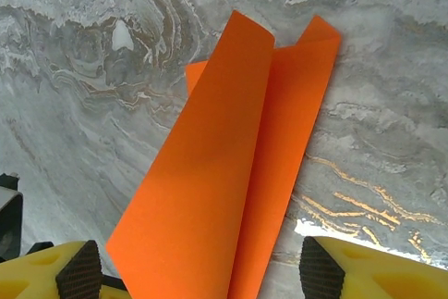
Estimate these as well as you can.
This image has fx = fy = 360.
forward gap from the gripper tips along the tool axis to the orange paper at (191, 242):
3cm
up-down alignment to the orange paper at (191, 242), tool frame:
down by 2cm
